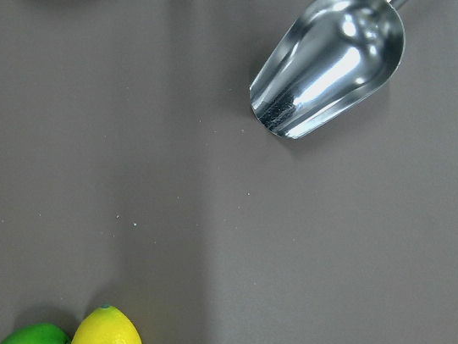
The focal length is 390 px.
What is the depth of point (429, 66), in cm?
38.0
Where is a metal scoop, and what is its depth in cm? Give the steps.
Position in the image: (328, 58)
Edges: (316, 0), (394, 70)
Size in the image = sqrt((394 - 316)^2 + (70 - 0)^2) = 105 px
Actual size ≈ 9.5 cm
Distance = focal length * actual size / size in the image = 390 * 9.5 / 105 = 35.3 cm
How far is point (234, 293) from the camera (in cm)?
38.6
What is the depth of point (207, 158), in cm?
39.5
